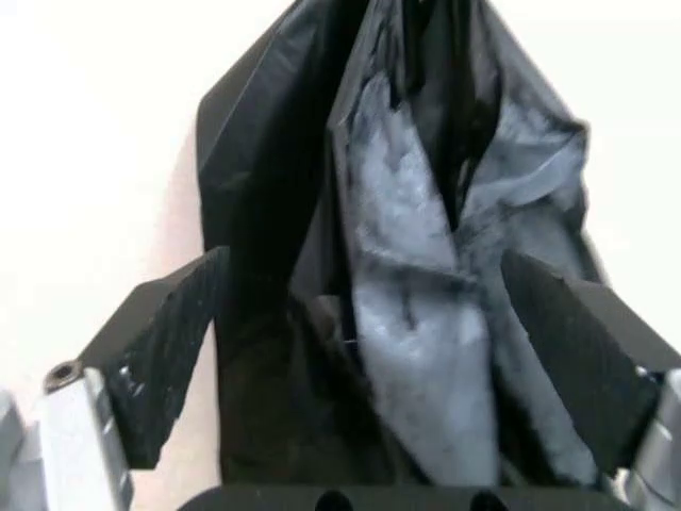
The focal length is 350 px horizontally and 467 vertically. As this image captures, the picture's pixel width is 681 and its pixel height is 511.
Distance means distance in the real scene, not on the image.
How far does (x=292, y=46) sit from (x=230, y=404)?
0.192 metres

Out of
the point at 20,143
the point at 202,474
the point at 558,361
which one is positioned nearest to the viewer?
the point at 558,361

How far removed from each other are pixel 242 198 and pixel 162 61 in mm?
82

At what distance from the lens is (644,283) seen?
0.438 metres

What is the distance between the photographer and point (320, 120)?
21.6 centimetres

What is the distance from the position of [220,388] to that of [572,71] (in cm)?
36.5

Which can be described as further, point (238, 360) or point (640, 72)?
point (640, 72)

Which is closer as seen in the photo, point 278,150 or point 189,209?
point 278,150

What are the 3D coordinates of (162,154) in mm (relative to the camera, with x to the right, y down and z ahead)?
(-118, -52, 228)

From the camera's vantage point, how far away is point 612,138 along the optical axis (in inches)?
13.79

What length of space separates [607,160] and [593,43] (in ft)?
0.316

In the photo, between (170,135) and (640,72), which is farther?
(640,72)

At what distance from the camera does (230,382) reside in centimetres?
25.5

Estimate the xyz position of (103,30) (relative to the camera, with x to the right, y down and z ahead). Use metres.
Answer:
(-0.138, -0.100, 0.199)

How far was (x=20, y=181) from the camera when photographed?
20.8 centimetres

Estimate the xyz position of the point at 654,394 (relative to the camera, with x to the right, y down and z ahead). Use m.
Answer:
(0.065, 0.021, 0.071)

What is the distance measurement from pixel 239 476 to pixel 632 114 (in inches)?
17.73

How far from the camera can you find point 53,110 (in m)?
0.203

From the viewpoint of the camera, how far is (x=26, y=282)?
0.224 m

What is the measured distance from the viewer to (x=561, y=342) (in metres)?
0.098

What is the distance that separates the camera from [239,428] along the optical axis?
0.263 meters

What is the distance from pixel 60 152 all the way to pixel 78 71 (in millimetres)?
39

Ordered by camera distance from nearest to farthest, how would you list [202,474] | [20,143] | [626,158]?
[20,143] < [202,474] < [626,158]
